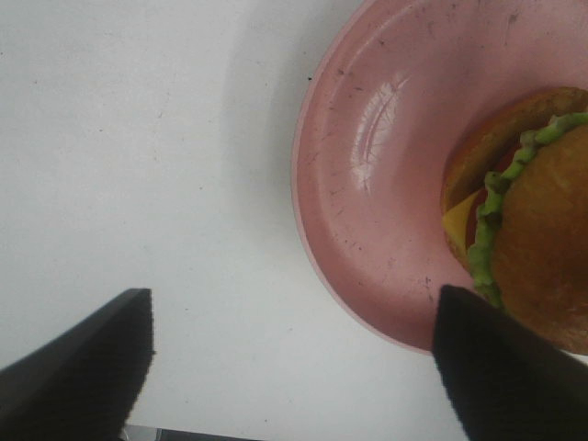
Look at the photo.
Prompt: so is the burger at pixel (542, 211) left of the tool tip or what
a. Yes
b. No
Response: b.

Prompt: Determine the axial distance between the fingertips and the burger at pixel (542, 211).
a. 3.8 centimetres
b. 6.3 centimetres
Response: b.

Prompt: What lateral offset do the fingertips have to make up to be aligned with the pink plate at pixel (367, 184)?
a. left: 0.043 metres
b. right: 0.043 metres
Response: b.

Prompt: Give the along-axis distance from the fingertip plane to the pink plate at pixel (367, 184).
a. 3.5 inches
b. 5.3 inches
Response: b.

